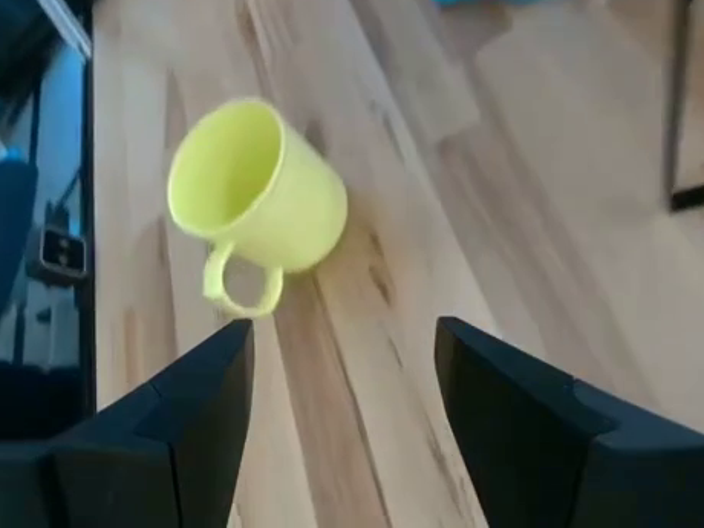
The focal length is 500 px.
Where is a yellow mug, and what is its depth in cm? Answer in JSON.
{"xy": [265, 227], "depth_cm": 27.5}
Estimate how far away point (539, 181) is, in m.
0.28
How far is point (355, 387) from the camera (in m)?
0.29
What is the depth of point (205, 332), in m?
0.37
